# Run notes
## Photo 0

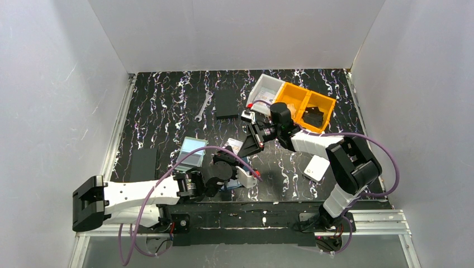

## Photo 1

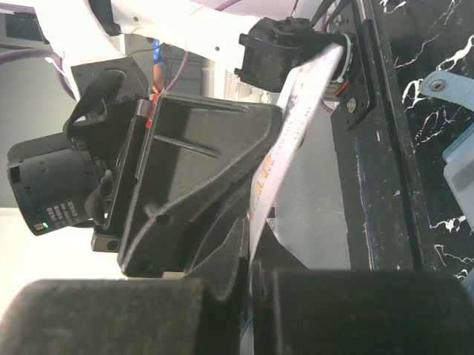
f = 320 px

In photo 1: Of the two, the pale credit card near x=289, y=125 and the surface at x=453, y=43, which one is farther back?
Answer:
The surface at x=453, y=43
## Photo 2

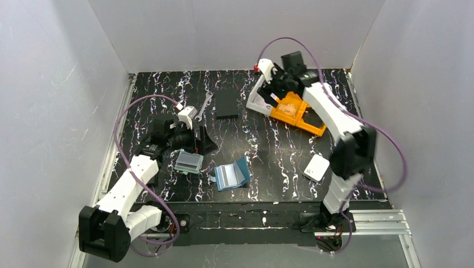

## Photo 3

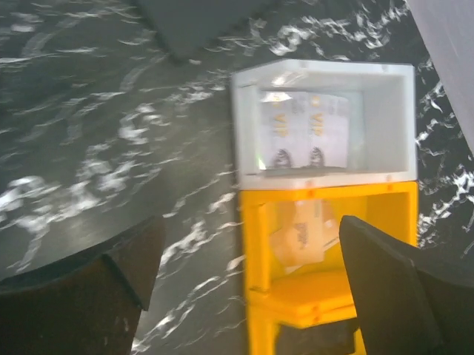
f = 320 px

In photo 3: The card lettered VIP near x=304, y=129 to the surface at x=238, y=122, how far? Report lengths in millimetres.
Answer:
About 87 mm
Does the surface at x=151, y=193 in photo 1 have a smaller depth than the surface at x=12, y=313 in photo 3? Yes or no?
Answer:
No
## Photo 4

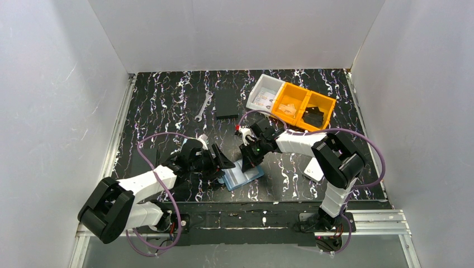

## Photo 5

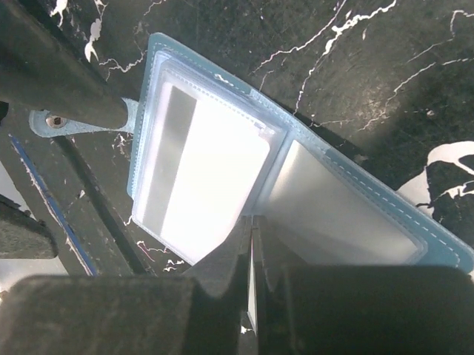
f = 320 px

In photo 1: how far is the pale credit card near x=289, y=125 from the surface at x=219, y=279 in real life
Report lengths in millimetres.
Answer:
About 69 mm
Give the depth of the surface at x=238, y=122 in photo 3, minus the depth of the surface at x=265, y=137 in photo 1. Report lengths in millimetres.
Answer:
211 mm
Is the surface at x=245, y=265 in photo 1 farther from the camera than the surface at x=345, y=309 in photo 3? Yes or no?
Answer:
No
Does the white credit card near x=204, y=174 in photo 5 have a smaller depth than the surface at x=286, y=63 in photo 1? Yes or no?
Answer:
Yes
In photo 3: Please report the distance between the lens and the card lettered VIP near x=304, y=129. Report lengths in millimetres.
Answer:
About 373 mm
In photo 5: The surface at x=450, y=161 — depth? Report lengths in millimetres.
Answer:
About 99 mm
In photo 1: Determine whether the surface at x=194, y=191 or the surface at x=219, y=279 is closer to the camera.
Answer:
The surface at x=219, y=279
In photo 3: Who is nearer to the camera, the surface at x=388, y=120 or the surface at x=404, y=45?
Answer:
The surface at x=388, y=120
